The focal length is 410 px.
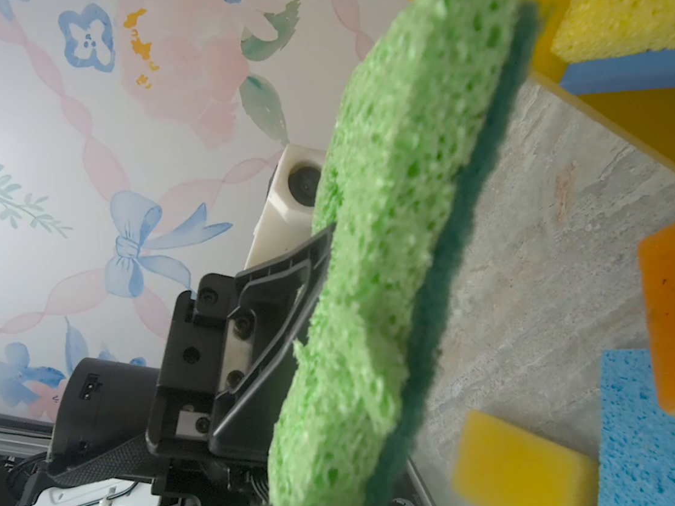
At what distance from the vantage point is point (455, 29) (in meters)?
0.065

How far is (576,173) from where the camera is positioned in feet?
1.265

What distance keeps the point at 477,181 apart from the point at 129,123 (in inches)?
20.54

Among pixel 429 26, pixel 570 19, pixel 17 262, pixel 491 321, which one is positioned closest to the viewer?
pixel 429 26

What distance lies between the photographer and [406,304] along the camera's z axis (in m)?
0.069

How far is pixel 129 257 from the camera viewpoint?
543 millimetres

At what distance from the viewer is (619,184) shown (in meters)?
0.345

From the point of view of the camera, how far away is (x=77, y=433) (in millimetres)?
189

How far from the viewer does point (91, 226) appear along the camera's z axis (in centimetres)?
51.7

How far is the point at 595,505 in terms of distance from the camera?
0.881 ft

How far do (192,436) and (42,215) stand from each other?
1.578 ft

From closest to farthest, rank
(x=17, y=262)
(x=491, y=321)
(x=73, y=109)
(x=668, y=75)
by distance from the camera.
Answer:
(x=668, y=75) < (x=491, y=321) < (x=73, y=109) < (x=17, y=262)

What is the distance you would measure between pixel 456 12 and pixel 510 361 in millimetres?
369

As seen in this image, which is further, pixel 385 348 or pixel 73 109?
pixel 73 109

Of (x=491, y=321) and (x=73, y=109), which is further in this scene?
(x=73, y=109)

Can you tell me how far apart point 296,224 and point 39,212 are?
1.495 feet

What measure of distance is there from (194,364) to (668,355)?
0.848ft

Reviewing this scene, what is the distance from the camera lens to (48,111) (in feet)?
1.528

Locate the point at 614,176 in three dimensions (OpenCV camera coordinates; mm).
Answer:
(224, -56, 351)

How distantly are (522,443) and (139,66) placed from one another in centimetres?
52.9

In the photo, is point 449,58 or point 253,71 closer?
point 449,58

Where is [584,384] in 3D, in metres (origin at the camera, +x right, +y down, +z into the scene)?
(0.186, 0.095, 0.312)

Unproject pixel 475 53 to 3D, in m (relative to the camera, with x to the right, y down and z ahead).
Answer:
(0.021, -0.028, 0.066)
